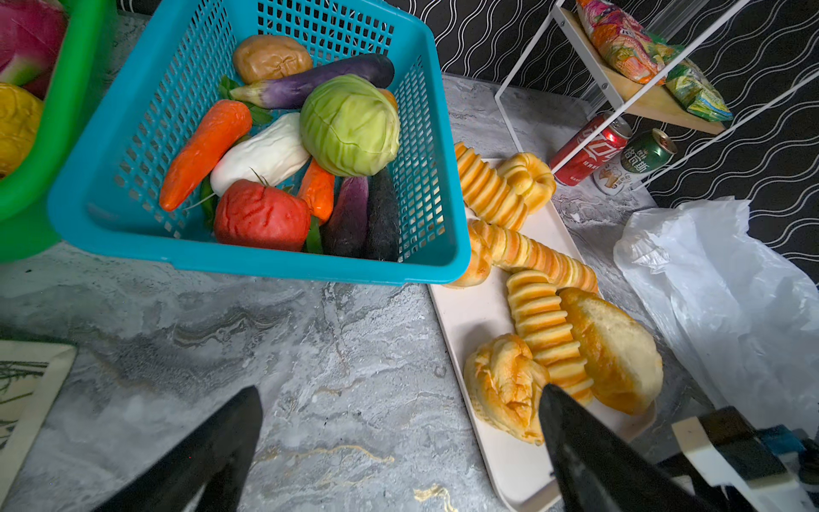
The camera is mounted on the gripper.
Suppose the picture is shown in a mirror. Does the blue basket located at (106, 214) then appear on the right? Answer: yes
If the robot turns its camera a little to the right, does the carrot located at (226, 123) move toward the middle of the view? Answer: no
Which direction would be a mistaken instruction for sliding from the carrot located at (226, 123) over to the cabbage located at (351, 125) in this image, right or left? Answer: left
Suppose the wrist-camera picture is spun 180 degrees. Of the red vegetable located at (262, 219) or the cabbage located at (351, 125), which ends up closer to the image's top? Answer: the red vegetable
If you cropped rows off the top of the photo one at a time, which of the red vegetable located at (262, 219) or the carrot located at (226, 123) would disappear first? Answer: the carrot
